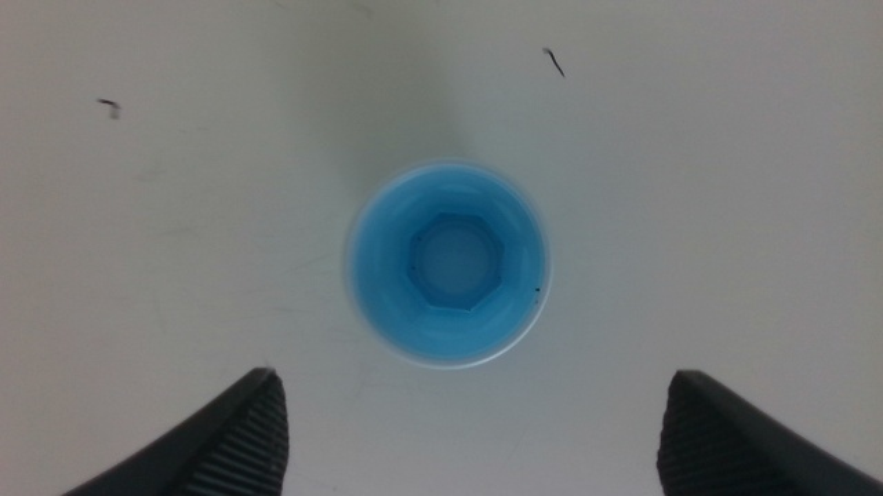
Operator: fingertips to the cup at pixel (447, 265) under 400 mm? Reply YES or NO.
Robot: YES
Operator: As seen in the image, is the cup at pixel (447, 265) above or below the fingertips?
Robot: above
